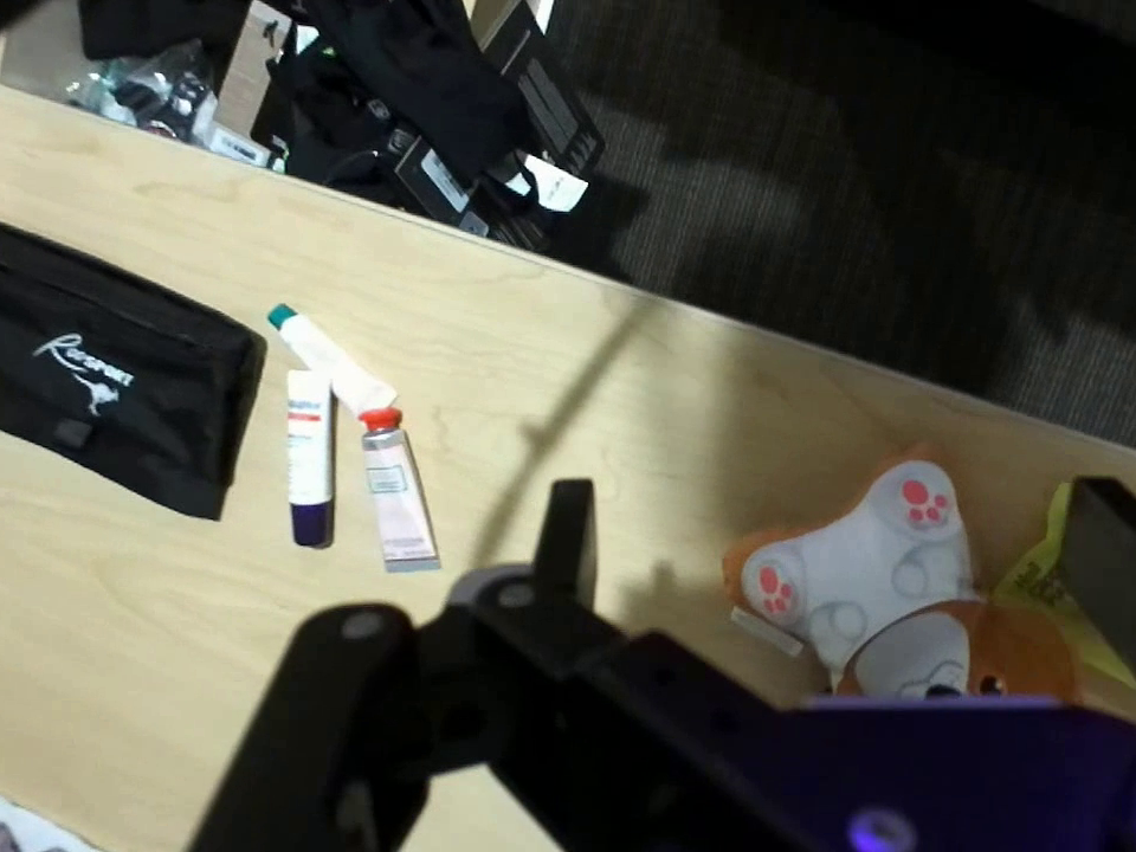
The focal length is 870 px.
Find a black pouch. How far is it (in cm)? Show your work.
Position in the image: (94, 366)
Edge pixels: (52, 450), (132, 273)
Size in pixels = sqrt((132 - 52)^2 + (450 - 273)^2) = 194 px
True size ≈ 10.1 cm
Distance = focal length * true size / size in pixels = 870 * 10.1 / 194 = 45.3 cm
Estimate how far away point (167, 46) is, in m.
0.619
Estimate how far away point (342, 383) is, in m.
0.411
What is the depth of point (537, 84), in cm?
58.5
